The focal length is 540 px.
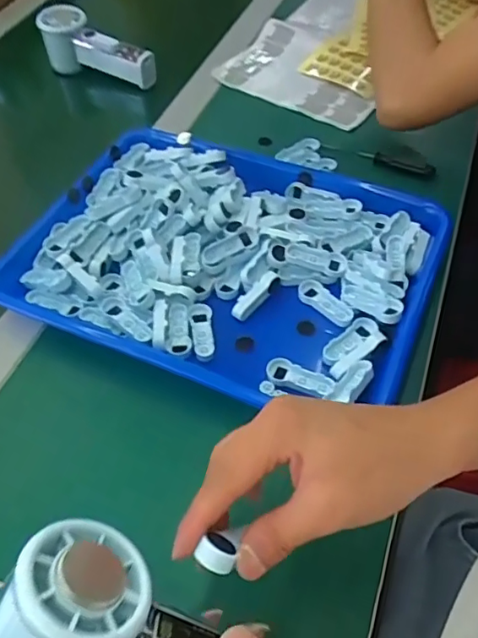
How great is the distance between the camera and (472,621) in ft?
1.157

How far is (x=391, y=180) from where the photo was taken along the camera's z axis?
1.721 ft

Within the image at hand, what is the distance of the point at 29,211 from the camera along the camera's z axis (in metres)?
1.112

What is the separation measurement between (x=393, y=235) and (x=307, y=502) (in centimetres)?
27.4

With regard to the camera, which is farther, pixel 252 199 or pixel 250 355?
pixel 252 199

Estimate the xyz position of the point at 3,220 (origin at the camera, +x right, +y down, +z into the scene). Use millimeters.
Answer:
(-488, -203, 1121)

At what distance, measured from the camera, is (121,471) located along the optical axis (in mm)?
389

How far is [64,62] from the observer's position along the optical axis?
0.642 metres

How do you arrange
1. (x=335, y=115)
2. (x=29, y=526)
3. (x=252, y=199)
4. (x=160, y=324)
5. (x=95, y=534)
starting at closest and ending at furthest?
(x=95, y=534), (x=29, y=526), (x=160, y=324), (x=252, y=199), (x=335, y=115)

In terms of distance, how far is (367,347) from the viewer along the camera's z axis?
0.396 metres

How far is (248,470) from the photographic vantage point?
0.793 ft

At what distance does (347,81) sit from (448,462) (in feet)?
1.608

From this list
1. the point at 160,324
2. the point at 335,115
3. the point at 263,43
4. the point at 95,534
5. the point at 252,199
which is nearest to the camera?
the point at 95,534

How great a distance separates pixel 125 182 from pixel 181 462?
0.253m

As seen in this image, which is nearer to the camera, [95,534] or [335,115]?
[95,534]

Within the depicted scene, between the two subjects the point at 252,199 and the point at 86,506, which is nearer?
the point at 86,506

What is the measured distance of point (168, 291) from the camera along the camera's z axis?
43.5cm

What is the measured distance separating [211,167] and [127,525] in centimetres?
32.2

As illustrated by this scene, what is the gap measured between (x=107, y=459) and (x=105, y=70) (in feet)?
1.506

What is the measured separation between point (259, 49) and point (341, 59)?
0.101 meters

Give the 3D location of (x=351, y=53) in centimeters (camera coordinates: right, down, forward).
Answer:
(13.0, -30.6, 63.2)

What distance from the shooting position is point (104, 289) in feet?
1.445

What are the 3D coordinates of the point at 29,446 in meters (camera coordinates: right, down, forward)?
(-0.150, 0.092, 0.384)
